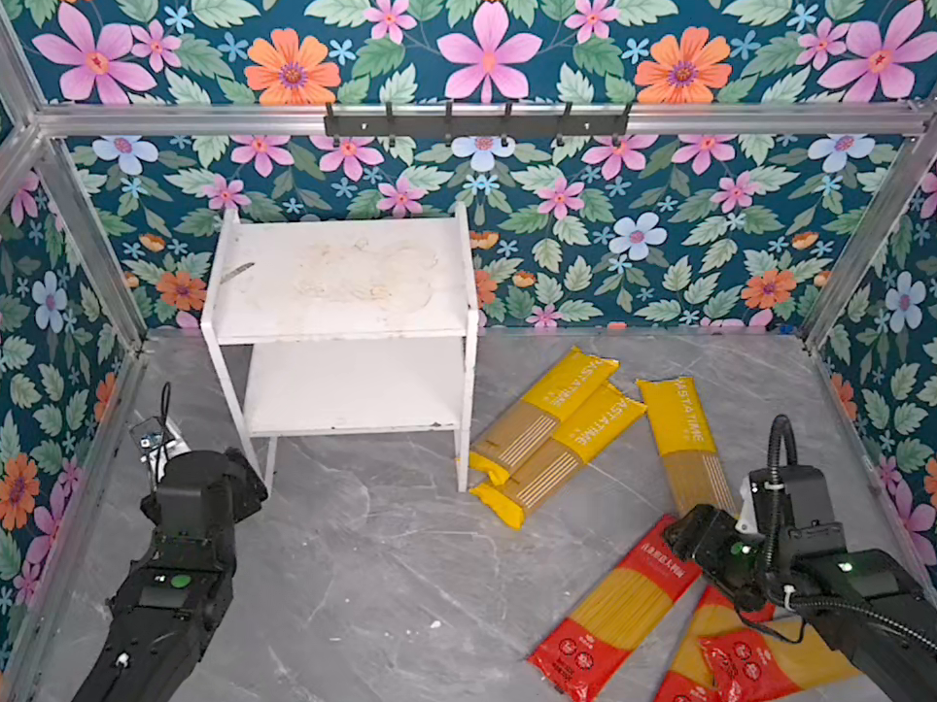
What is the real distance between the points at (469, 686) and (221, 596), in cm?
37.0
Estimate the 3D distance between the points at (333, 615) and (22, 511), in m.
0.454
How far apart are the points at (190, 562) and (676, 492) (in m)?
0.676
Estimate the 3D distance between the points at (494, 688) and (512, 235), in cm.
66.3
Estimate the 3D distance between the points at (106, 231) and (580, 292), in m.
0.769
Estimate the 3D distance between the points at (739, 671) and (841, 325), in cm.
67.1
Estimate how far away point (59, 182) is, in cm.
100.9
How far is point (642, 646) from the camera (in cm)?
89.1
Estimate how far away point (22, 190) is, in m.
0.967
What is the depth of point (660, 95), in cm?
94.2
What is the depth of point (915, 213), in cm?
101.6
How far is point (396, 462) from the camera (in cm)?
107.2
